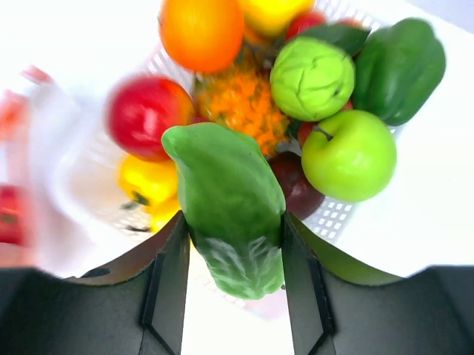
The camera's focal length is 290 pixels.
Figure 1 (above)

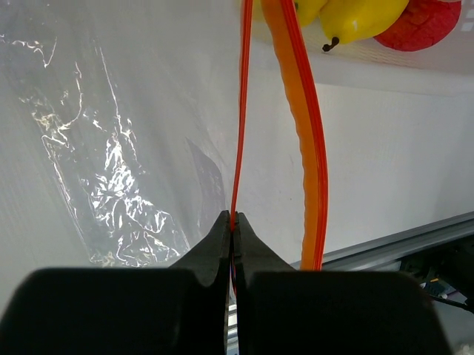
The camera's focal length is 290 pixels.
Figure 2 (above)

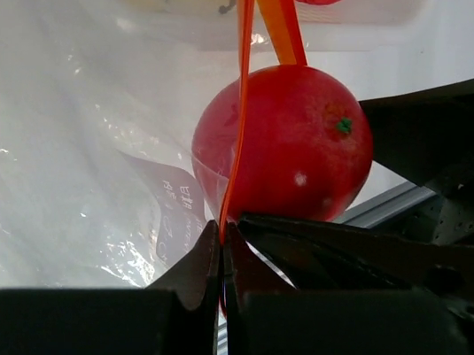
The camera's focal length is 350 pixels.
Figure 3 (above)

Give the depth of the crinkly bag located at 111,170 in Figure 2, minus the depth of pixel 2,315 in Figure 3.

23.5 centimeters

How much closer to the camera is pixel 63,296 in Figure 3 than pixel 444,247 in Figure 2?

45.0 centimeters

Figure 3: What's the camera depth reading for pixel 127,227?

31.8 centimeters

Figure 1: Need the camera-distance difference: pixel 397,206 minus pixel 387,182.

14.0 centimeters

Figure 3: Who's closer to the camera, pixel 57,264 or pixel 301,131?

Pixel 301,131

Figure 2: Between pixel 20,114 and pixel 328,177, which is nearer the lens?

Pixel 20,114

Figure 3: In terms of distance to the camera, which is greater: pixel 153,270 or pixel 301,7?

Pixel 153,270

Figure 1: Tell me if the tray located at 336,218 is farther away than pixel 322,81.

Yep

